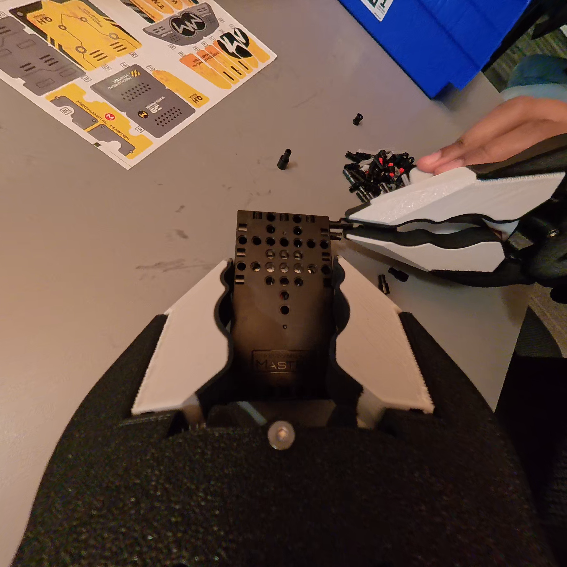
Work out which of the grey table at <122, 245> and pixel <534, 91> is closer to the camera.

the grey table at <122, 245>

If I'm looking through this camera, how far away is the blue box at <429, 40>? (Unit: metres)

0.278 metres

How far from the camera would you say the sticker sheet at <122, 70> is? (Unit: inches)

6.6 inches

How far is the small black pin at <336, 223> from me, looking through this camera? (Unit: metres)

0.153 metres

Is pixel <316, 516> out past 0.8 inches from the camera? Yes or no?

yes

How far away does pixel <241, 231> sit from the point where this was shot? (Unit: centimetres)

13.8 centimetres

